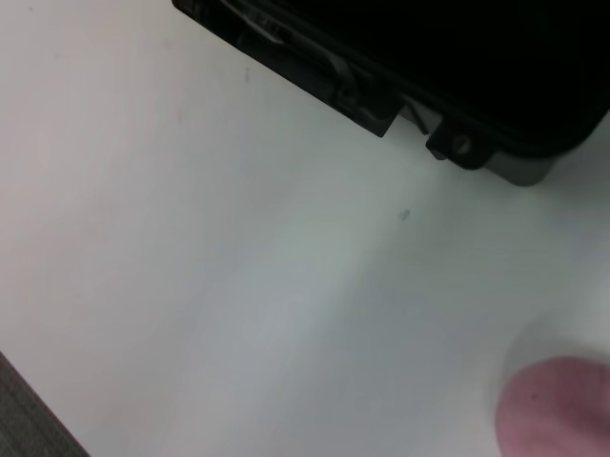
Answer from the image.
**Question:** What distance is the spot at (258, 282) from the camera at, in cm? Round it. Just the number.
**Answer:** 31

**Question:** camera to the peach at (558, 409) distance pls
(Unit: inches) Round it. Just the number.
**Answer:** 10

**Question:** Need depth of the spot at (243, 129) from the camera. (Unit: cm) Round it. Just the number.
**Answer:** 33

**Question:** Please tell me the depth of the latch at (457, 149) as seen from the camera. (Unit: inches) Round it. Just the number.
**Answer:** 8

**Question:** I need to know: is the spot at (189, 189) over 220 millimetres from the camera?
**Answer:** yes

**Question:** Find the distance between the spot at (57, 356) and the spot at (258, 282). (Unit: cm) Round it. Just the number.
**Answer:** 14

